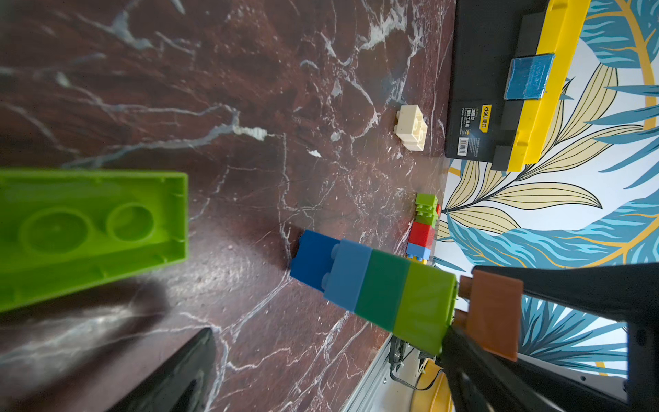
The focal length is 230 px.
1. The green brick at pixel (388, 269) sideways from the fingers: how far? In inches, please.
1.1 inches right.
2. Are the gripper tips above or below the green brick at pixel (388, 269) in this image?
Below.
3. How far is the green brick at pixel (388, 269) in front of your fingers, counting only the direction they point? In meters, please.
0.023 meters.
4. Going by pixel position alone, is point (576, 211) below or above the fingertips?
Above.
